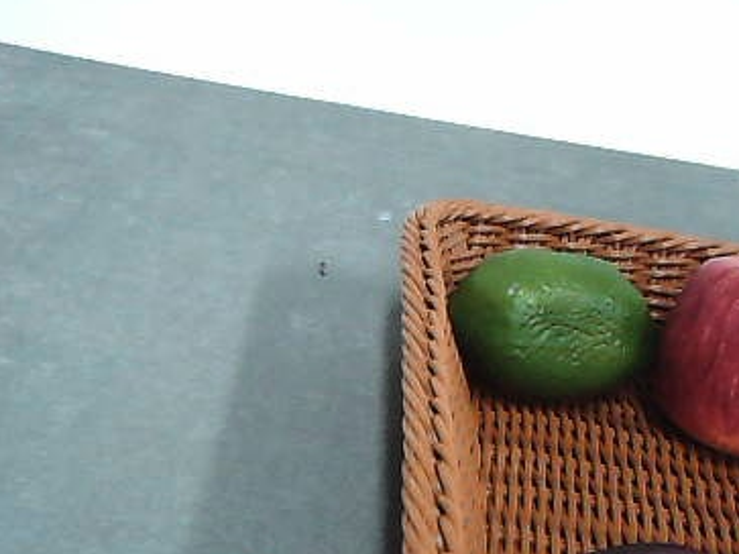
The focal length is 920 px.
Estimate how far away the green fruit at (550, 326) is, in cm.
35.0
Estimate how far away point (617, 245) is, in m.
0.40
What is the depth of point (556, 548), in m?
0.30
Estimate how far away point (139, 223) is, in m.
0.49
